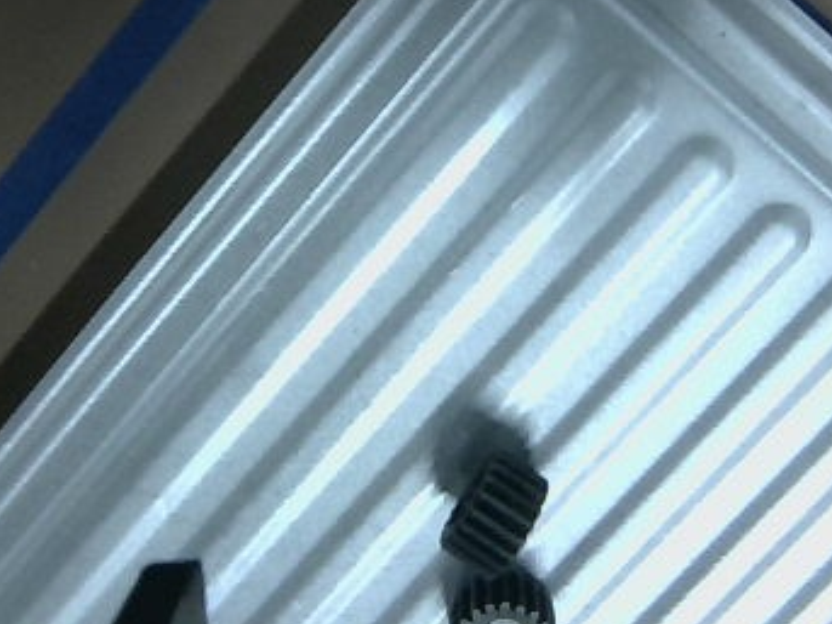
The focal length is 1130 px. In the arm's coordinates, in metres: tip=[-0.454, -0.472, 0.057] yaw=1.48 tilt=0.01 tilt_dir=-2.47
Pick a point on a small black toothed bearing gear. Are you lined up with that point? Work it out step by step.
Small black toothed bearing gear: at (493, 515)
Spot straight below the gripper: (521, 432)
Gap right in the image ≈ -0.006 m
Gap up in the image ≈ -0.014 m
Image right, in the arm's axes = (cos(yaw), sin(yaw)) = (cos(1.48), sin(1.48)) = (0.091, 0.996)
Image up, in the arm's axes = (-sin(yaw), cos(yaw)) = (-0.996, 0.091)
Move = gap right · image right + gap up · image up = -0.006 · (0.091, 0.996) + (-0.014) · (-0.996, 0.091) = (0.013, -0.007) m
Target = tip + move = (-0.454, -0.472) + (0.013, -0.007) = (-0.441, -0.479) m
Length of the move = √(0.013² + (-0.007)²) = 0.015 m
Lined up (within 0.02 m)? 0.015 < 0.02, so yes
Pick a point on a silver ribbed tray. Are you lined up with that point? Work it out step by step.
Silver ribbed tray: at (580, 193)
Spot straight below the gripper: (521, 432)
Gap right in the image ≈ 0.013 m
Gap up in the image ≈ 0.048 m
Image right, in the arm's axes = (cos(yaw), sin(yaw)) = (cos(1.48), sin(1.48)) = (0.091, 0.996)
Image up, in the arm's axes = (-sin(yaw), cos(yaw)) = (-0.996, 0.091)
Move = gap right · image right + gap up · image up = 0.013 · (0.091, 0.996) + 0.048 · (-0.996, 0.091) = (-0.047, 0.017) m
Target = tip + move = (-0.454, -0.472) + (-0.047, 0.017) = (-0.501, -0.455) m
Length of the move = √((-0.047)² + 0.017²) = 0.050 m
Lined up (within 0.02 m)? 0.050 ≥ 0.02, so no
